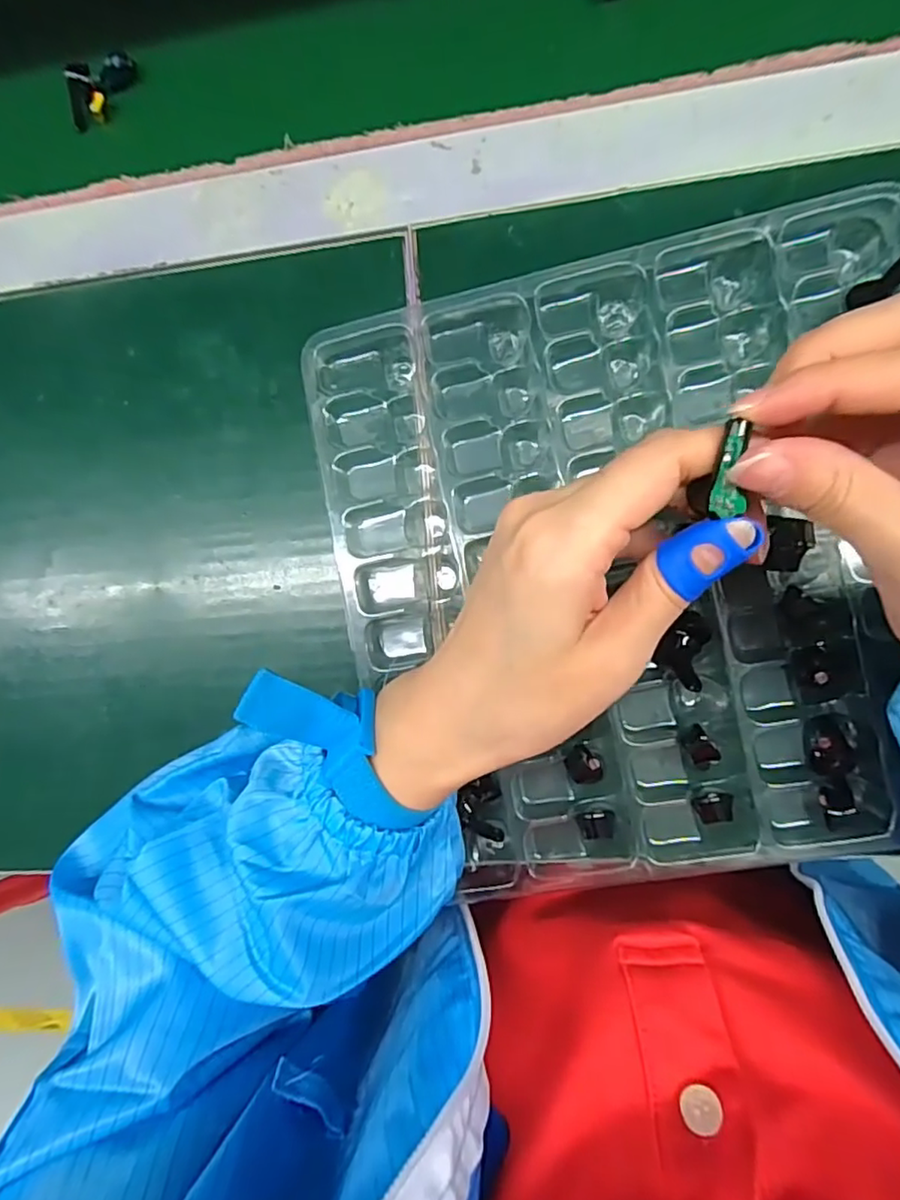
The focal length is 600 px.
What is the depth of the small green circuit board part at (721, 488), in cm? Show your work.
Edges: (732, 418), (726, 519)
Actual span ≈ 2.7 cm
Apparent span = √((732 - 726)² + (519 - 418)²) = 101 px
Distance from the camera = focal length × actual span / apparent span = 600 × 2.7 / 101 = 16.0 cm
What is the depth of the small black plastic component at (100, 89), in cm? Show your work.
Edges: (68, 95), (139, 77)
Actual span ≈ 3.8 cm
Apparent span = √((139 - 68)² + (95 - 77)²) = 73 px
Distance from the camera = focal length × actual span / apparent span = 600 × 3.8 / 73 = 31.2 cm
